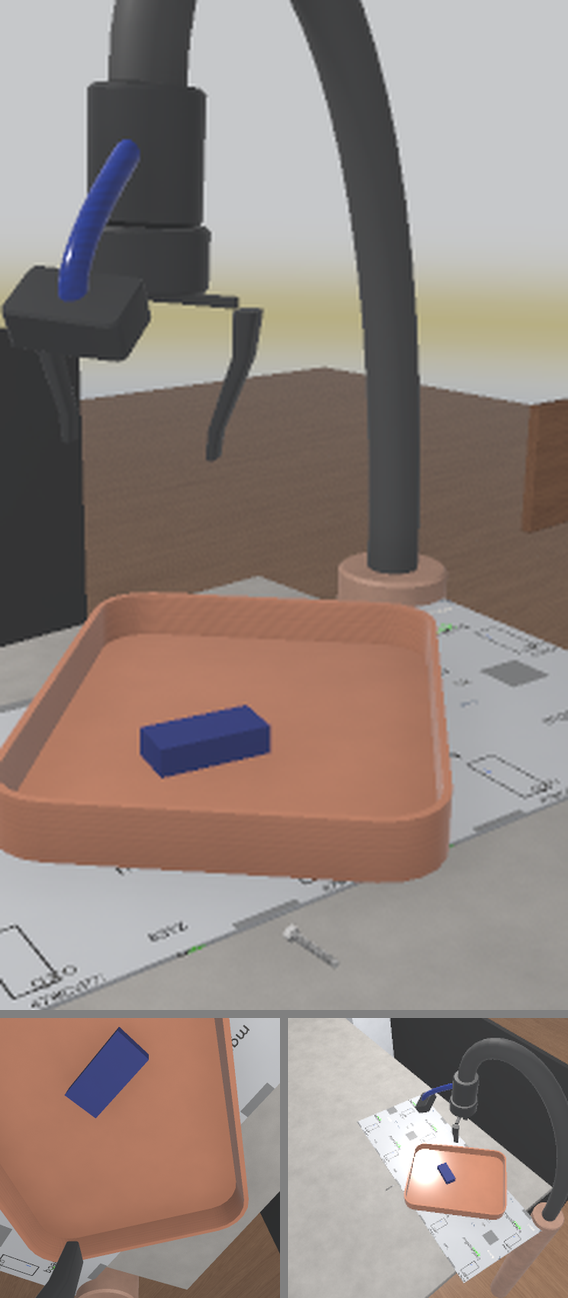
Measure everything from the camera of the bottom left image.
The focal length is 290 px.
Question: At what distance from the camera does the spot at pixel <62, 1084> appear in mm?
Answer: 261

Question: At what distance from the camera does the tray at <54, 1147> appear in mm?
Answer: 297

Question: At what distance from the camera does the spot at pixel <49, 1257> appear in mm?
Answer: 340

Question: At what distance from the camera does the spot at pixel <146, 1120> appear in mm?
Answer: 279

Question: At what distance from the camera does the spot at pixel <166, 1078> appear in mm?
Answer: 256

